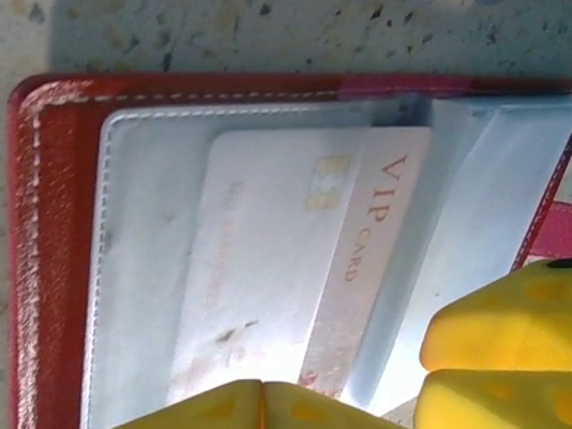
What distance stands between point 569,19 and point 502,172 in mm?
44

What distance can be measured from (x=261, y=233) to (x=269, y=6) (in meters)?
0.040

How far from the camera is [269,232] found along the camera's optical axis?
108 millimetres

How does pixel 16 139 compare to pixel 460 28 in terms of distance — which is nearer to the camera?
pixel 16 139

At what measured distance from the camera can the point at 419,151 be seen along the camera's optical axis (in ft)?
0.406

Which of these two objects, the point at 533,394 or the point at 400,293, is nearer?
the point at 533,394

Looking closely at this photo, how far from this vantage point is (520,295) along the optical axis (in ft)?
0.441

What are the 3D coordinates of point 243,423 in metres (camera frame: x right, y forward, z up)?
(-0.006, 0.073, -0.027)

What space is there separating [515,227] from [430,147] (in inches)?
2.22

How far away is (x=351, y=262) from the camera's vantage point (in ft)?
0.422

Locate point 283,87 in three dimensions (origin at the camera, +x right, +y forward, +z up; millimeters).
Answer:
(-1, 99, 22)

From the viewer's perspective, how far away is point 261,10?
0.093 metres

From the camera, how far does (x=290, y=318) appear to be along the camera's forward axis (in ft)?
0.409

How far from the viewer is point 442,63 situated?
12.8 cm

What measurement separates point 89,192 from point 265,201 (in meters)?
0.033

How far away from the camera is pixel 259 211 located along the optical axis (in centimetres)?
10.4

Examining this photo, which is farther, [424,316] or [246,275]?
[424,316]

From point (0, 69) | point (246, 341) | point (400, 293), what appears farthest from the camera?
point (400, 293)

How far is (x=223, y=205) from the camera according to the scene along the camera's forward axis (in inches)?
3.86

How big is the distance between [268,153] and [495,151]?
0.066 meters

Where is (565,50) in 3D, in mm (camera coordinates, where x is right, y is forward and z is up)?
(75, 156, 44)

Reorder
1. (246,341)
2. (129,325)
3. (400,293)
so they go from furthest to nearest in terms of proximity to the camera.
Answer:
(400,293), (246,341), (129,325)

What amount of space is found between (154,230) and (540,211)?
0.125 meters
